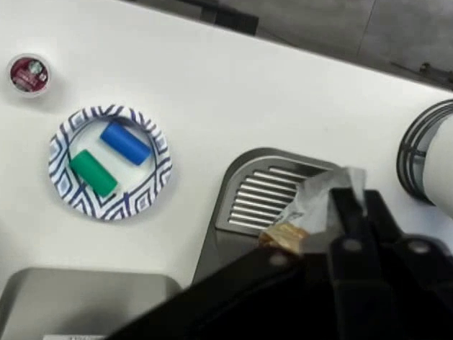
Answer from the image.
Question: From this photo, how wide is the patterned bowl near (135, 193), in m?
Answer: About 0.147 meters across.

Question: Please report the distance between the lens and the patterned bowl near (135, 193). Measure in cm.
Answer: 70.4 centimeters or so.

